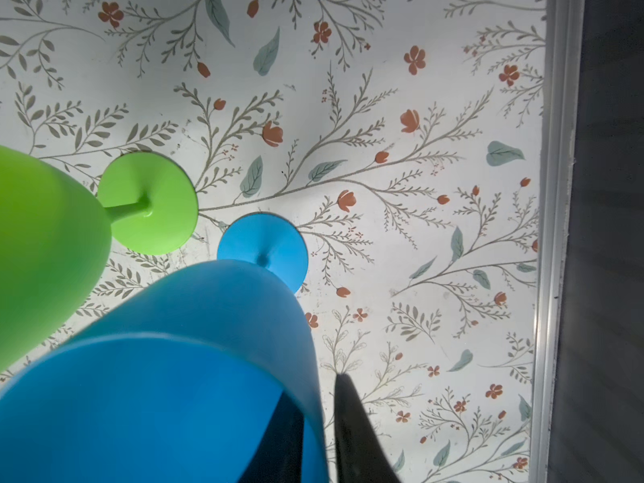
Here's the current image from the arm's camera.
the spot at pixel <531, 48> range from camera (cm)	20.1
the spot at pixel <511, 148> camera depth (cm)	21.8
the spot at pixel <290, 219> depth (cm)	22.0
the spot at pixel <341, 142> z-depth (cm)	20.8
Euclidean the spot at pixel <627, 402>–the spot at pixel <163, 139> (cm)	46.0
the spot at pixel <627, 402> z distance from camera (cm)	25.8
